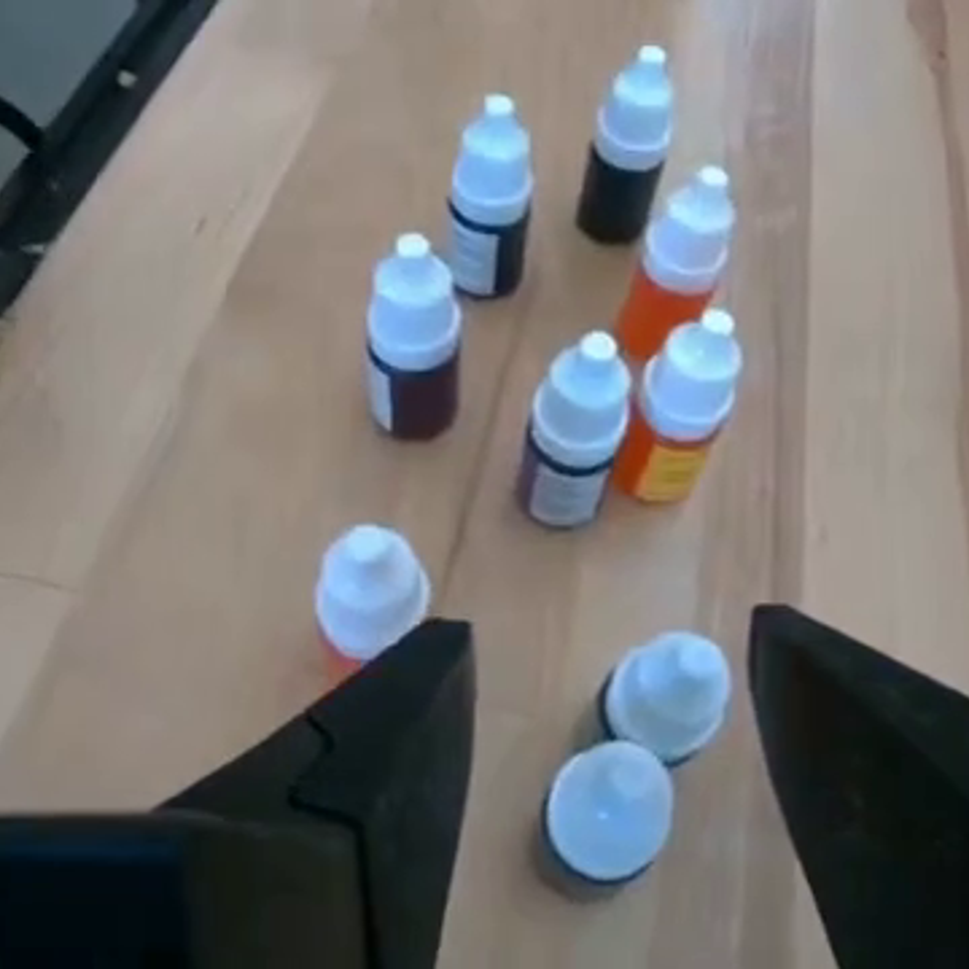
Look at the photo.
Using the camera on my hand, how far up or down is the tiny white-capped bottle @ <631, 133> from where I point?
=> 6.2 cm up
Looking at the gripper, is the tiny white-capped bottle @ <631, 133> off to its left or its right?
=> Right
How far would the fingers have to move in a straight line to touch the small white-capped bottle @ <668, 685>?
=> About 2.0 cm
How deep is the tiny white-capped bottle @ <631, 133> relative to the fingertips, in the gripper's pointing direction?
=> About 12.0 cm
